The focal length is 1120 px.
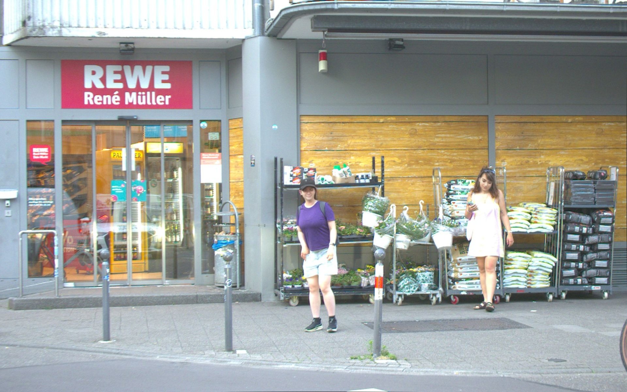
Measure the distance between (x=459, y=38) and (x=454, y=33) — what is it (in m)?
0.09

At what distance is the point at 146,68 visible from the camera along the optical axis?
15547 mm

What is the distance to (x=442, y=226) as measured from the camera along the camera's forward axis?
45.9 ft

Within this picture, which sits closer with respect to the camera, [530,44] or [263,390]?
[263,390]

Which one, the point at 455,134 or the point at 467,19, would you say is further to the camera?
the point at 455,134

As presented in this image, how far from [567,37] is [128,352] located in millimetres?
6546

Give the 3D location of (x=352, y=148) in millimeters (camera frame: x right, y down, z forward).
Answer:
(552, -575, 14905)

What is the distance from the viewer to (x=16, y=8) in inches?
598

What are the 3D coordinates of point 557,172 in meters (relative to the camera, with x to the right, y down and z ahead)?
(3.32, -0.26, 15.10)

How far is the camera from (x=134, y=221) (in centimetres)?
1551

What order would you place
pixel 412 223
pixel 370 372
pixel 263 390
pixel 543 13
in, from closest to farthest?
pixel 263 390 → pixel 370 372 → pixel 543 13 → pixel 412 223

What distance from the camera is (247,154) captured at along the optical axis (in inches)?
613

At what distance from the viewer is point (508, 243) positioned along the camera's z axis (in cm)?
1350

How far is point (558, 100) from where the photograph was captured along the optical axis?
15.3 meters

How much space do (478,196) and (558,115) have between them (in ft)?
7.74

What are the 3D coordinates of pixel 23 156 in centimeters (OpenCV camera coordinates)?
(-394, -48, 1528)

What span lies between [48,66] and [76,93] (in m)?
0.53

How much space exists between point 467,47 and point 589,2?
6.65 ft

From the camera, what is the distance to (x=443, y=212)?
15.1 meters

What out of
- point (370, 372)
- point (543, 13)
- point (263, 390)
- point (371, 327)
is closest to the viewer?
point (263, 390)

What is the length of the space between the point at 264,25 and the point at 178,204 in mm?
4806

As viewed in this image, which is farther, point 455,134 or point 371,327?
point 455,134

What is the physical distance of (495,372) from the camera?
9.30 metres
